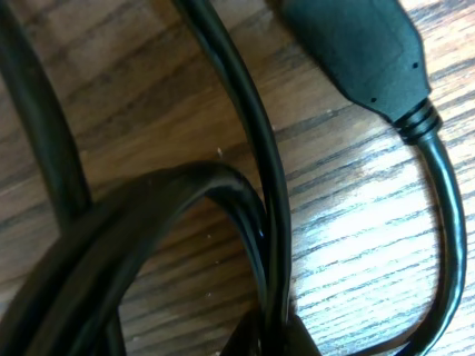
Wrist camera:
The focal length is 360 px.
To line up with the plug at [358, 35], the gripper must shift right.
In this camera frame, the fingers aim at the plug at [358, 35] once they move up.
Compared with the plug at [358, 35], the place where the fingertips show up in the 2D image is lower.
